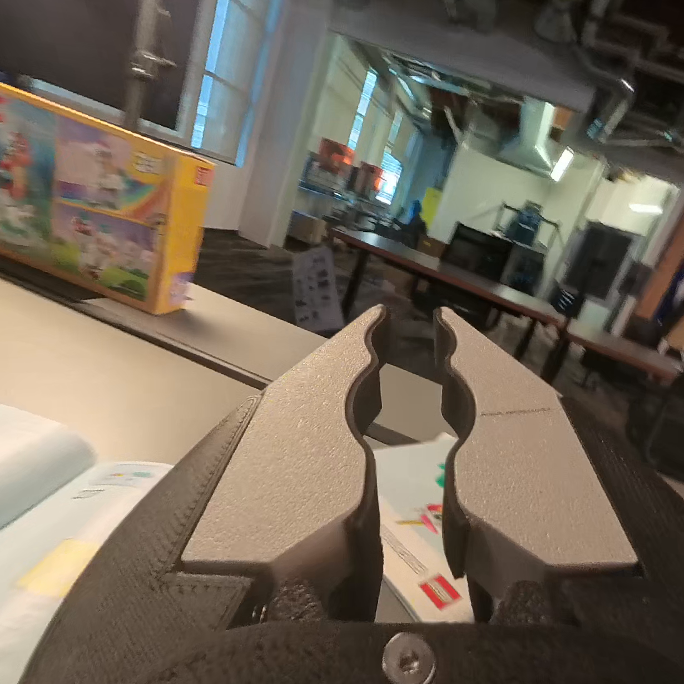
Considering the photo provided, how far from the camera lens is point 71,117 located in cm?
41.2

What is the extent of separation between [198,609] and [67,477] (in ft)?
0.611

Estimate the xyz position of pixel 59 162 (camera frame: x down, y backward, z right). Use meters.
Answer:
(-0.150, -0.424, -0.229)

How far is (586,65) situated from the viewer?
3.756 m

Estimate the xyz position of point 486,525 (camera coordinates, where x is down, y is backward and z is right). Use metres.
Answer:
(0.028, -0.066, 0.023)

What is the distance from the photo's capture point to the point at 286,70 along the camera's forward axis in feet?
16.505

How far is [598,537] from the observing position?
61mm

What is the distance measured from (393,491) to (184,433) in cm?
12.7

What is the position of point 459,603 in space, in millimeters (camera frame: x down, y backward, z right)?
(120, -196, 55)

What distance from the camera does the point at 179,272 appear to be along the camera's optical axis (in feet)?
1.461

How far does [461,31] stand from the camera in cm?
436.0

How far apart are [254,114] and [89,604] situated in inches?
223.83

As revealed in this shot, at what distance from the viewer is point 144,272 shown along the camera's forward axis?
0.426 m

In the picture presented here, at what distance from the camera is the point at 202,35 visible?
4178 mm

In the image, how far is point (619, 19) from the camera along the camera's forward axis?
339.0 cm
